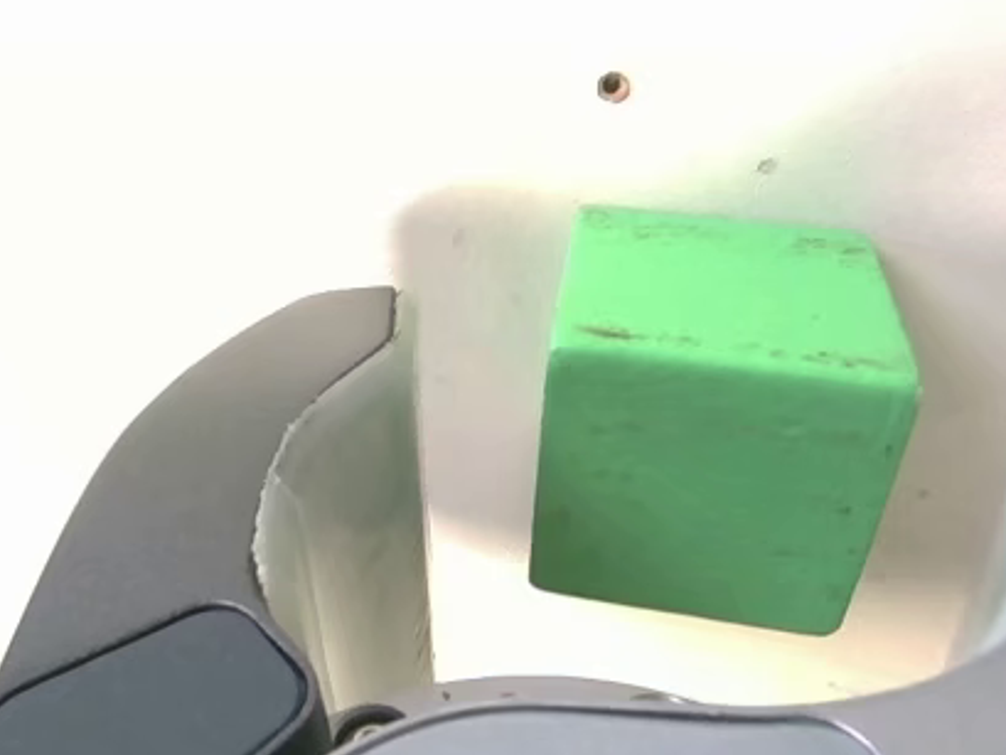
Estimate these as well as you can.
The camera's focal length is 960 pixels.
Measure the width of the green cube at pixel x=734, y=387 from the image.
(A) 2.3 cm
(B) 9.1 cm
(C) 3.6 cm
(D) 5.7 cm
C

Please report the distance between the lens and the green cube at pixel x=734, y=387.
(A) 9.7 cm
(B) 4.5 cm
A

